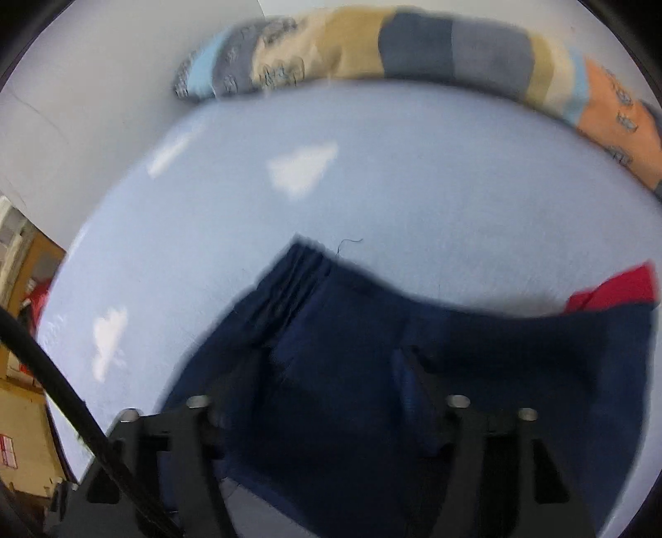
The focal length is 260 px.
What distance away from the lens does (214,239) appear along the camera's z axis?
8.72 inches

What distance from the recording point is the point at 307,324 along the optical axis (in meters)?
0.142

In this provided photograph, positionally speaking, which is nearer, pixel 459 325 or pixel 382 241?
pixel 459 325

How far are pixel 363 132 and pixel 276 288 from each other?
0.696 ft

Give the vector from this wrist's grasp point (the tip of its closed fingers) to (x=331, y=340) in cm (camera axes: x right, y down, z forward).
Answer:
(0.1, -0.6, 0.7)

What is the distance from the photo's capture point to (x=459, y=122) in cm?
22.7

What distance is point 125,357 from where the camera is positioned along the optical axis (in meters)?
0.188

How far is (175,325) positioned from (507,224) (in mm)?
278

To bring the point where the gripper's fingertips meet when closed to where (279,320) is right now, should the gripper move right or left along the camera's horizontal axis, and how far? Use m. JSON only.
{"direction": "left", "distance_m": 0.029}

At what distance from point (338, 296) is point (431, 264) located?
6.5cm

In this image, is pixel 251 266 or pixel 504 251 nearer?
pixel 504 251

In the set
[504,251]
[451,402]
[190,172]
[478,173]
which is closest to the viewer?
[451,402]

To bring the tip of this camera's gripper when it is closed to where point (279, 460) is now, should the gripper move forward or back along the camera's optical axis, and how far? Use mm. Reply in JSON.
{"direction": "back", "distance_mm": 23}

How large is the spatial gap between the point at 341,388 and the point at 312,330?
37mm

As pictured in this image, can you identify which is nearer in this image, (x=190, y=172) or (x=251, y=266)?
(x=251, y=266)

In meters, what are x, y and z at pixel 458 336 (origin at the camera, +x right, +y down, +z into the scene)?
(0.070, 0.028, 0.121)

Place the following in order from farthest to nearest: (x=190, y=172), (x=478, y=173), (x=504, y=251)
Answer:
1. (x=190, y=172)
2. (x=478, y=173)
3. (x=504, y=251)

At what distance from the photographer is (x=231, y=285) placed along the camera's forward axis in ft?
0.619

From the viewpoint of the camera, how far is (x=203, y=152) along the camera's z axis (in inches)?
13.52

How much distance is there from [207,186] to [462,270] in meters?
0.294

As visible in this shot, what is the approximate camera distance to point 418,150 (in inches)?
8.42

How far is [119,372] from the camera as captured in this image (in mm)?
182

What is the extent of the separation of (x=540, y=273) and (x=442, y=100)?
0.282 m

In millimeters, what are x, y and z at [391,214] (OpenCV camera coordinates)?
(49, -53, 182)

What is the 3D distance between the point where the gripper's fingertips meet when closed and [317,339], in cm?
1.2

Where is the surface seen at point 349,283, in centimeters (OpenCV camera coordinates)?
(1.3, -0.1, 15.2)

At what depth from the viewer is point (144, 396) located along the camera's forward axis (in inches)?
6.39
